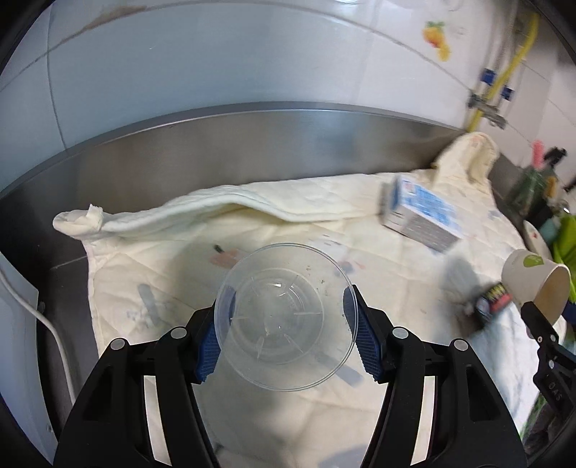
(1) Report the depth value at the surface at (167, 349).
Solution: about 6.1 centimetres
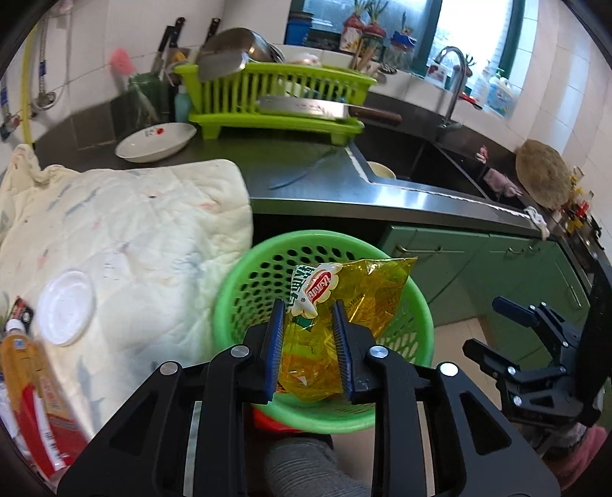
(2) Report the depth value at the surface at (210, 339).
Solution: about 24.4 centimetres
